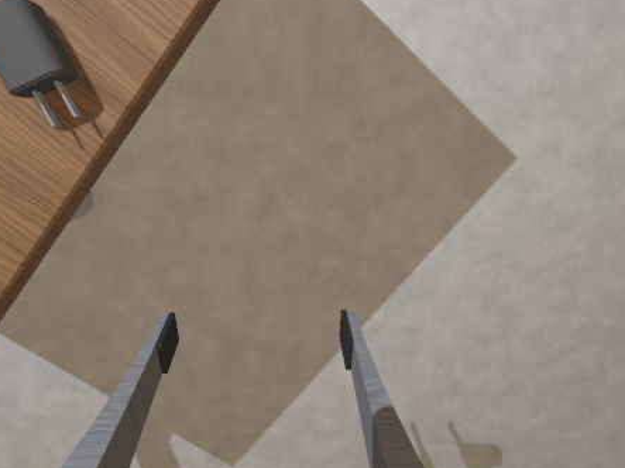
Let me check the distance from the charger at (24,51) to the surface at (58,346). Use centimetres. about 99.7cm
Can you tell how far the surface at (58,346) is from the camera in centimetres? about 98.3cm
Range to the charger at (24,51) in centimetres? about 19.8cm
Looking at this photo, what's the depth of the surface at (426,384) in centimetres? about 111.9cm
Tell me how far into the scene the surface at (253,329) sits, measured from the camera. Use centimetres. about 102.6cm
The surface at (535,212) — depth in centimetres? about 102.8cm
